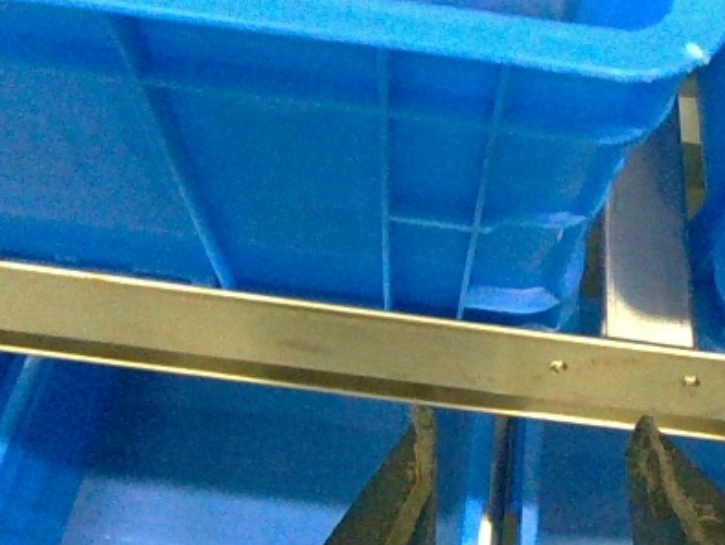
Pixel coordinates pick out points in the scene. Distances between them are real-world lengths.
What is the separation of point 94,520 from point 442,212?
0.671m

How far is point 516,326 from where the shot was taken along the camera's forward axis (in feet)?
0.942

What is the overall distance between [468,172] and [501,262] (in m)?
0.058

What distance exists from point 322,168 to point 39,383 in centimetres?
56.8

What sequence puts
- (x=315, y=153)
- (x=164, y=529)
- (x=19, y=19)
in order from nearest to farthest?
(x=19, y=19) → (x=315, y=153) → (x=164, y=529)

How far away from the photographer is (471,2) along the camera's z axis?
0.400 m

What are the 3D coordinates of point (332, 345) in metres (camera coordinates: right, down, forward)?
(-0.012, 0.030, 0.312)

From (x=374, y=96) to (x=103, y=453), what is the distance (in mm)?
717

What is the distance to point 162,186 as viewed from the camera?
0.242 m

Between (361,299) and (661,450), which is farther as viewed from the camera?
(361,299)

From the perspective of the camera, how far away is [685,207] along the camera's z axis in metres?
0.310

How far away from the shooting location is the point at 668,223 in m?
0.304

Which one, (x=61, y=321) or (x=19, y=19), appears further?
(x=61, y=321)

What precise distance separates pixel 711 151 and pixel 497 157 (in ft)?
0.551

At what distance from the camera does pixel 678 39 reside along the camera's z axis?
0.163m

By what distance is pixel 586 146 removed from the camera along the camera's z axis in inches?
7.56

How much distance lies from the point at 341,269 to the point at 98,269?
9.5 centimetres

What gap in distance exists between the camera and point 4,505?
0.669 m

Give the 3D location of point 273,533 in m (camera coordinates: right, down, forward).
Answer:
(-0.088, 0.261, 0.757)

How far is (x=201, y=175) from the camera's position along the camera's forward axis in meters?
0.232

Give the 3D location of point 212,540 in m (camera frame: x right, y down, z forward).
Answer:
(-0.147, 0.266, 0.758)

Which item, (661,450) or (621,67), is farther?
(621,67)

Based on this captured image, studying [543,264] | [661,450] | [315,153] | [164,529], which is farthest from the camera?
[164,529]
